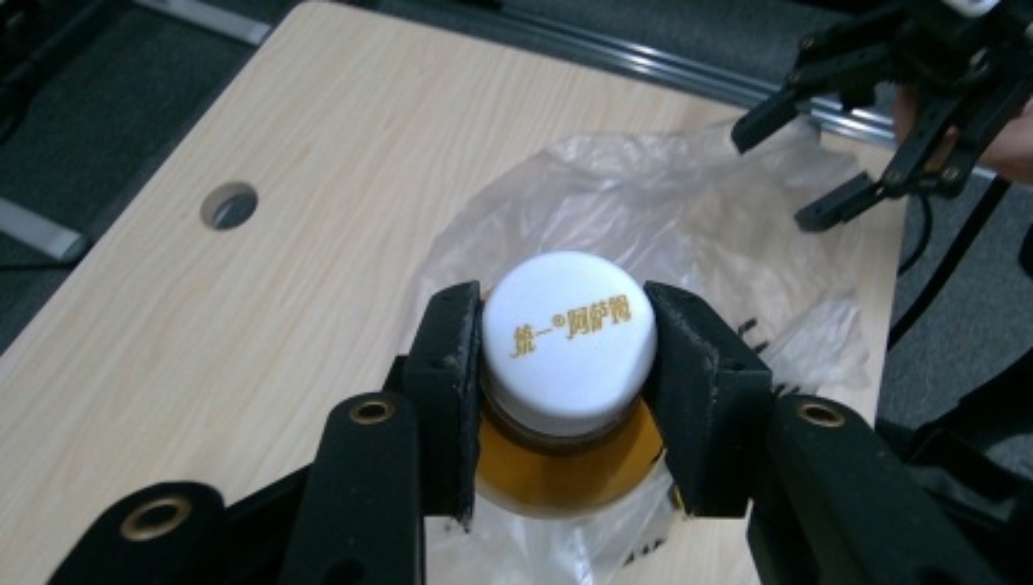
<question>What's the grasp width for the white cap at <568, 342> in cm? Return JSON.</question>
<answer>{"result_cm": 2.9}</answer>
